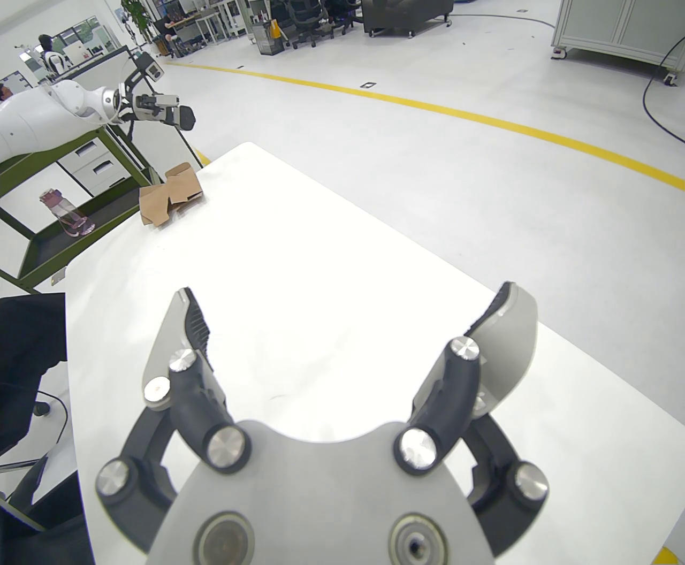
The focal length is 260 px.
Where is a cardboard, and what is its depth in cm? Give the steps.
Location: (182, 187)
Opposite edges: (141, 212), (196, 177)
Apparent size = sqrt((196 - 141)**2 + (212 - 177)**2) = 65 px
True size ~ 15.3 cm
Depth = focal length * true size / apparent size = 260 * 15.3 / 65 = 61.2 cm
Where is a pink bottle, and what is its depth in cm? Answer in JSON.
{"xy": [77, 224], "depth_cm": 85.6}
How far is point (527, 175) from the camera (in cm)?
127.5
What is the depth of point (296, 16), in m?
2.93
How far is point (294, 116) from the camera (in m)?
2.18
